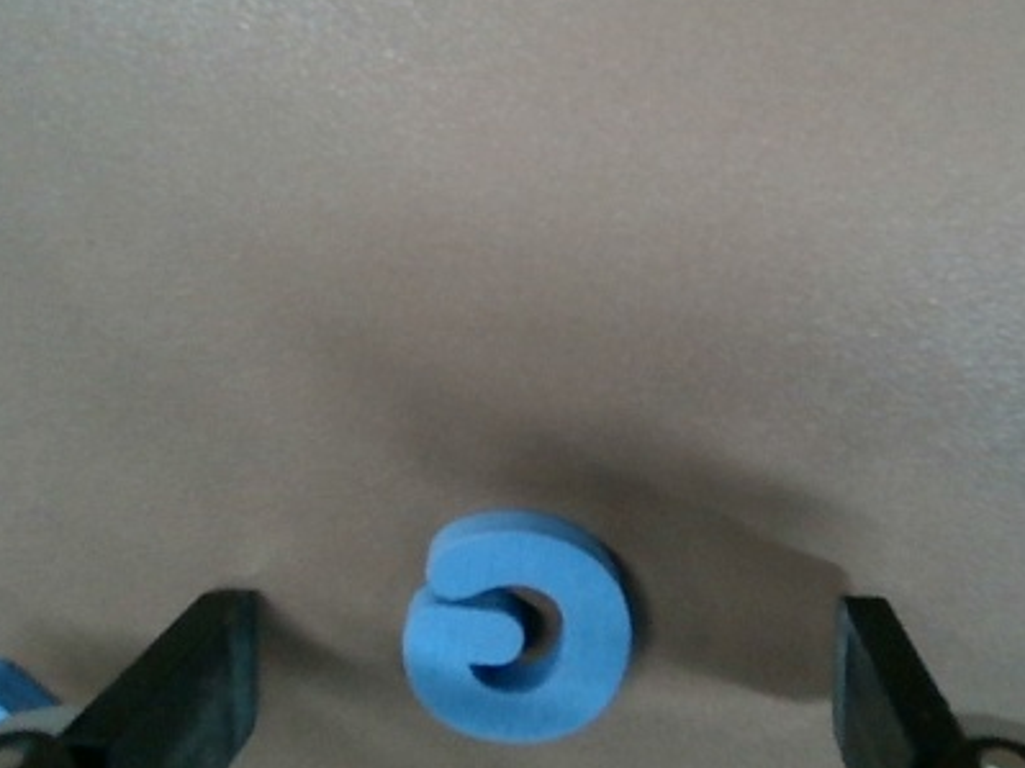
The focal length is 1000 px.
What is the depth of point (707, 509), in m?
0.145
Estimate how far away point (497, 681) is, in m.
0.142
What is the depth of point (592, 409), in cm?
14.2
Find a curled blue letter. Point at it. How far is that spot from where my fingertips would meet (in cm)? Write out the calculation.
Where the fingertips would meet: at (544, 641), depth: about 16.4 cm
Curled blue letter: at (476, 679), depth: about 14.0 cm
Forward = object depth - fingertip depth = 14.0 - 16.4 = -2.4 cm
Right of the fingertips: about -0.8 cm
Down from the fingertips: about -0.4 cm
Total distance = sqrt(forward^2 + right^2 + down^2) = sqrt((-2.4)^2 + (-0.8)^2 + (-0.4)^2) = 2.6 cm
